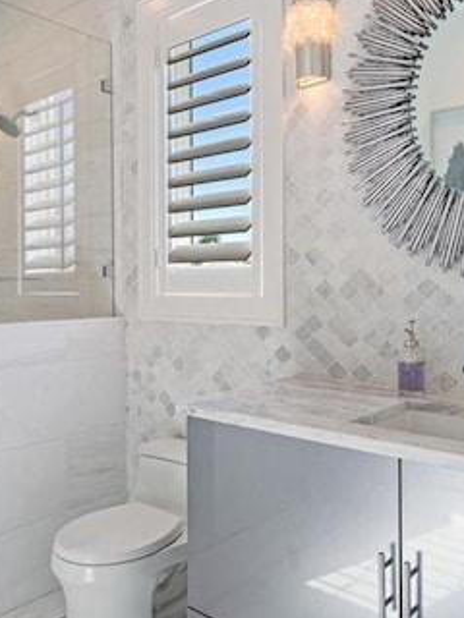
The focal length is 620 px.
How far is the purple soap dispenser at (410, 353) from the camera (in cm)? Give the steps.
Edge pixels: (411, 319), (411, 396)
Real span ≈ 21.5 cm
Span in pixels = 396 - 319 = 77 px
Distance from the camera = focal length × real span / span in pixels = 620 × 21.5 / 77 = 173.1 cm
